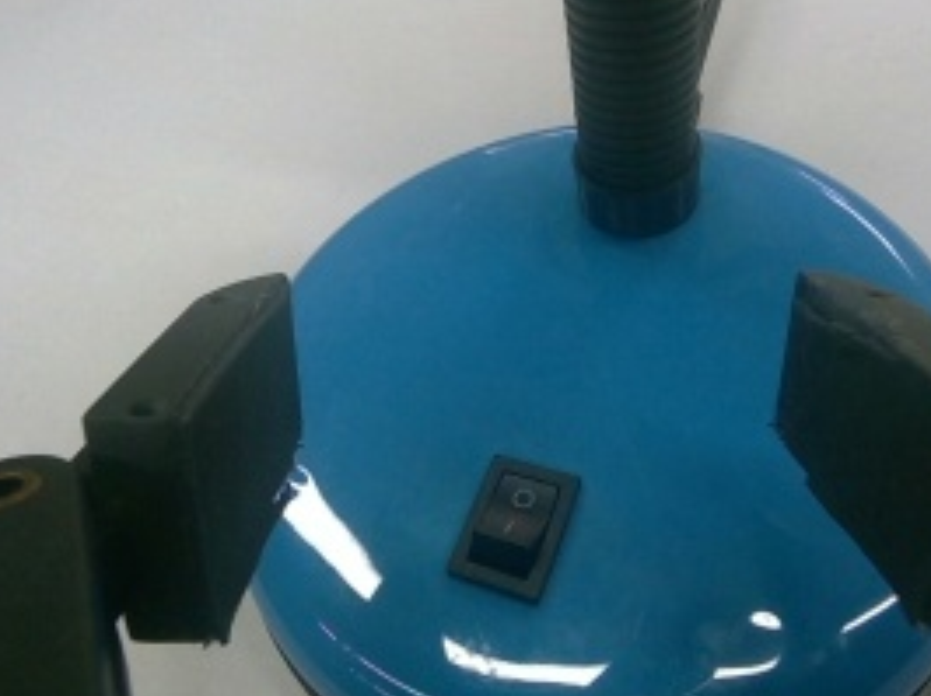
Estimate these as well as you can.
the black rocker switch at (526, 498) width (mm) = 14
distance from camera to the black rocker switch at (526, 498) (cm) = 12
